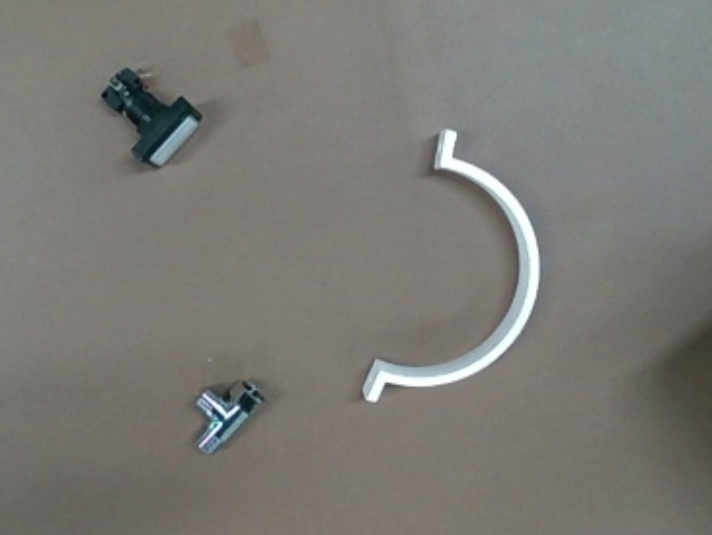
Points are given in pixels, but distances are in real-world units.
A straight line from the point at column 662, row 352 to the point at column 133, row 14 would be 0.442 metres long.
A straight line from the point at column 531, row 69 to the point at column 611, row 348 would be 0.205 metres long.
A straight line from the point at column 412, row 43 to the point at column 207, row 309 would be 0.232 metres long.
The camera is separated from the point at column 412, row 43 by 0.529 metres.
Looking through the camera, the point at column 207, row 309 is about 0.535 metres away.
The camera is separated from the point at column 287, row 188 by 0.531 metres.
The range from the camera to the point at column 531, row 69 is 0.538 metres.
